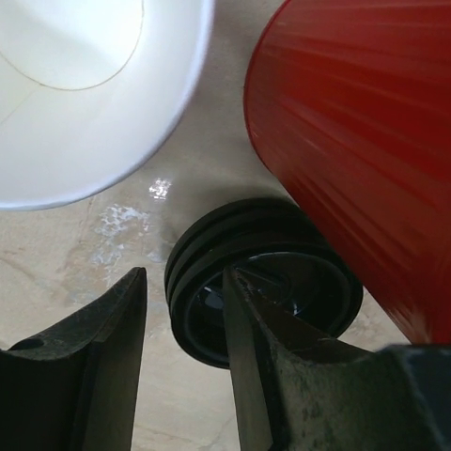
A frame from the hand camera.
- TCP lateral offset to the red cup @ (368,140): 4.4 cm right
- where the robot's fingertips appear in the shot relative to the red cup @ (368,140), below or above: below
